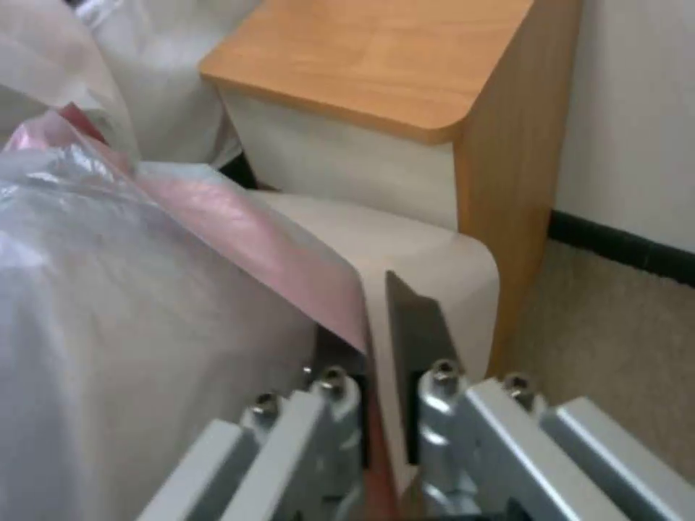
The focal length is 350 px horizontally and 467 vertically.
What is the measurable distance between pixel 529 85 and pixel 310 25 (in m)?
0.257

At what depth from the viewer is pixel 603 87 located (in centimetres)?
49.9

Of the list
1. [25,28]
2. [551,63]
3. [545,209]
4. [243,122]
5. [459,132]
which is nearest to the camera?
[459,132]

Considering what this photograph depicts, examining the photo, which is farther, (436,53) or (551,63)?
(551,63)

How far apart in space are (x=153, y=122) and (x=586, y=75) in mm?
621

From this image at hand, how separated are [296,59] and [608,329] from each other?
0.586m

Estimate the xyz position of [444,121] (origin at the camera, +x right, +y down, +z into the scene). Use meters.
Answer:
(0.072, -0.078, 0.267)

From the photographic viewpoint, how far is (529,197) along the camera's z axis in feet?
1.604

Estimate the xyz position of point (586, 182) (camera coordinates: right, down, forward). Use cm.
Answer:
(40.4, -9.8, 59.5)

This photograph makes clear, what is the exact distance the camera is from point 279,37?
0.443 meters

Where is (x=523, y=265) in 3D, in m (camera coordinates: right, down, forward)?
(0.284, 0.008, 0.571)

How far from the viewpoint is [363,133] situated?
342 mm

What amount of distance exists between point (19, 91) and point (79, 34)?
0.285 feet

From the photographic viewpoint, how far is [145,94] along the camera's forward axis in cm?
48.6

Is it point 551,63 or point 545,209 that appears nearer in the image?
point 551,63

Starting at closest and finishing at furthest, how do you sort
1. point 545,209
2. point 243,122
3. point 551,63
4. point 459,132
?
1. point 459,132
2. point 551,63
3. point 243,122
4. point 545,209

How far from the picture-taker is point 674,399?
51.2cm

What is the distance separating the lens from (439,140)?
0.888ft

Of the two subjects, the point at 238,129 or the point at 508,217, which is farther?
the point at 238,129

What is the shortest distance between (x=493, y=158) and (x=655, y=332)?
45.2 cm

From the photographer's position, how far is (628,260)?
24.37 inches

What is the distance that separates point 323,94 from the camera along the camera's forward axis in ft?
1.119

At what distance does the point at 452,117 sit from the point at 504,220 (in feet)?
0.618
